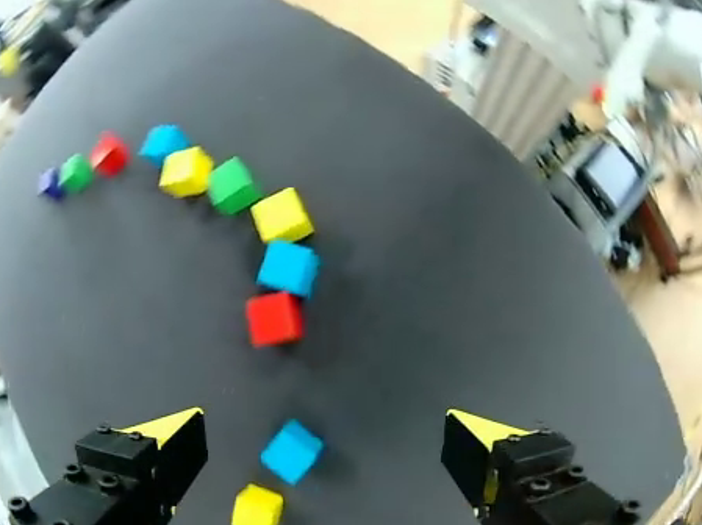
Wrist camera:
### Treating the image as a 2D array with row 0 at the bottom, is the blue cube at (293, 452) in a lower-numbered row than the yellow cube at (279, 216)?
yes

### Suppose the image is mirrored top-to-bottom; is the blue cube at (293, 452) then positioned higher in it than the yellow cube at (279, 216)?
yes

